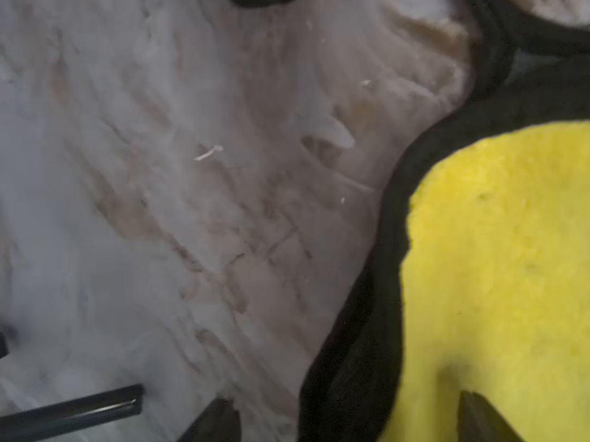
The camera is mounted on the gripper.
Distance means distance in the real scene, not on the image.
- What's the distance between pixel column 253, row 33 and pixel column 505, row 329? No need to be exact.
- 12 centimetres.
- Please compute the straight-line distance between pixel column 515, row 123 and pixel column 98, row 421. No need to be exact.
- 25 centimetres.
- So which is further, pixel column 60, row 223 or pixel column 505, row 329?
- Pixel column 60, row 223.
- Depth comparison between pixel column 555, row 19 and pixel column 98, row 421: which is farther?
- Pixel column 98, row 421.
